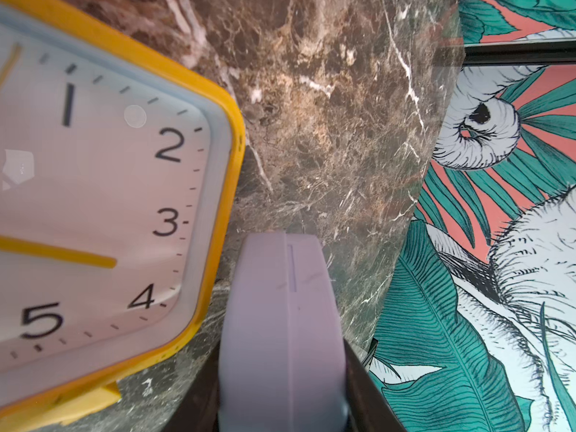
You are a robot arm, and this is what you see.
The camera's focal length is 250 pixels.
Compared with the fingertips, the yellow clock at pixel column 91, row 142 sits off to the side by 53 millimeters to the left.
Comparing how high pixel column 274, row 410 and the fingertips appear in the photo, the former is lower.
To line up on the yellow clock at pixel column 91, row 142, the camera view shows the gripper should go up.
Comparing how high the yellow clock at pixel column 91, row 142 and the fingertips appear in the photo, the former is higher.
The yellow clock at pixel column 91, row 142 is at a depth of 69 millimeters.
